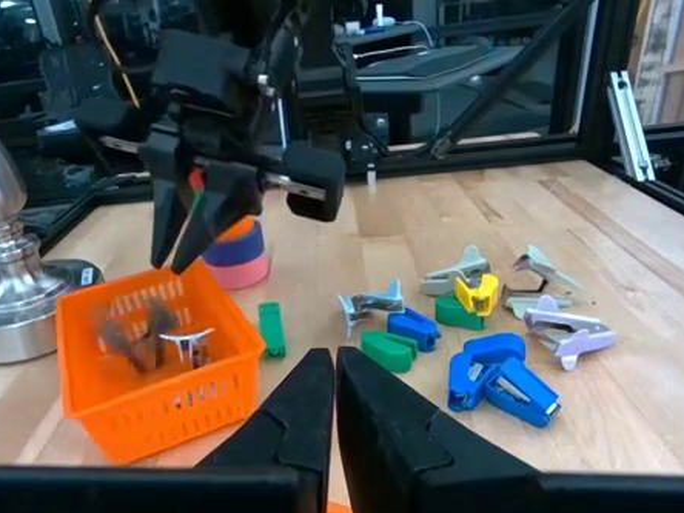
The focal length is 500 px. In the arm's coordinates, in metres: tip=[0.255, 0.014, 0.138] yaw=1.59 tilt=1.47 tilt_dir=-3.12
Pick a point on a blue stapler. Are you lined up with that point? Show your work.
Blue stapler: at (502, 385)
Going straight down, the gripper lands: below the picture
Gap right in the picture ≈ 0.107 m
Gap up in the picture ≈ 0.146 m
Picture right, in the arm's axes = (cos(yaw), sin(yaw)) = (cos(1.59), sin(1.59)) = (-0.019, 1.000)
Picture up, in the arm's axes = (-sin(yaw), cos(yaw)) = (-1.000, -0.019)
Move = gap right × picture right + gap up × picture up = 0.107 × (-0.019, 1.000) + 0.146 × (-1.000, -0.019) = (-0.148, 0.104) m
Goal = tip + move = (0.255, 0.014) + (-0.148, 0.104) = (0.107, 0.118) m
Distance to move = √((-0.148)² + 0.104²) = 0.181 m
Lined up (within 0.02 m)? 0.181 ≥ 0.02, so no
